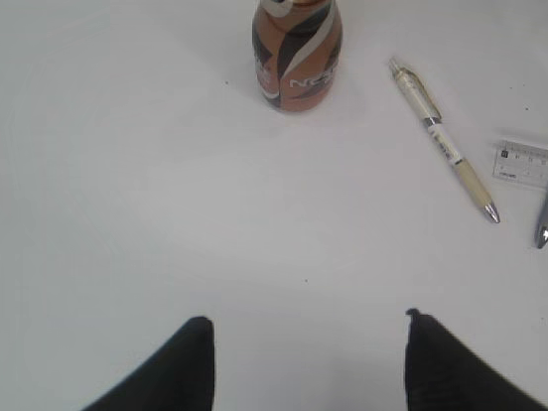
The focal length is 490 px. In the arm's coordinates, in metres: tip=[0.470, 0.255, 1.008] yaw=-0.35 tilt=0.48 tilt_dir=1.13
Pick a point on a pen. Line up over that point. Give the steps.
Pen: at (445, 138)
Spot straight below the gripper: (291, 302)
Gap right in the image ≈ 0.115 m
Gap up in the image ≈ 0.123 m
Image right, in the arm's axes = (cos(yaw), sin(yaw)) = (cos(-0.35), sin(-0.35)) = (0.939, -0.343)
Image up, in the arm's axes = (-sin(yaw), cos(yaw)) = (0.343, 0.939)
Move = gap right · image right + gap up · image up = 0.115 · (0.939, -0.343) + 0.123 · (0.343, 0.939) = (0.150, 0.076) m
Target = tip + move = (0.470, 0.255) + (0.150, 0.076) = (0.620, 0.331) m
Length of the move = √(0.150² + 0.076²) = 0.168 m
Already lined up (within 0.02 m)? 0.168 ≥ 0.02, so no
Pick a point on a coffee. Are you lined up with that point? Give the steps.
Coffee: at (296, 55)
Spot straight below the gripper: (291, 302)
Gap right in the image ≈ 0.000 m
Gap up in the image ≈ 0.147 m
Image right, in the arm's axes = (cos(yaw), sin(yaw)) = (cos(-0.35), sin(-0.35)) = (0.939, -0.343)
Image up, in the arm's axes = (-sin(yaw), cos(yaw)) = (0.343, 0.939)
Move = gap right · image right + gap up · image up = 0.000 · (0.939, -0.343) + 0.147 · (0.343, 0.939) = (0.050, 0.138) m
Target = tip + move = (0.470, 0.255) + (0.050, 0.138) = (0.520, 0.393) m
Length of the move = √(0.050² + 0.138²) = 0.147 m
Lined up (within 0.02 m)? 0.147 ≥ 0.02, so no
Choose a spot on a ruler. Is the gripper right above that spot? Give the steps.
Ruler: at (519, 159)
Spot straight below the gripper: (291, 302)
Gap right in the image ≈ 0.175 m
Gap up in the image ≈ 0.111 m
Image right, in the arm's axes = (cos(yaw), sin(yaw)) = (cos(-0.35), sin(-0.35)) = (0.939, -0.343)
Image up, in the arm's axes = (-sin(yaw), cos(yaw)) = (0.343, 0.939)
Move = gap right · image right + gap up · image up = 0.175 · (0.939, -0.343) + 0.111 · (0.343, 0.939) = (0.202, 0.044) m
Target = tip + move = (0.470, 0.255) + (0.202, 0.044) = (0.672, 0.299) m
Length of the move = √(0.202² + 0.044²) = 0.207 m
Lined up (within 0.02 m)? 0.207 ≥ 0.02, so no
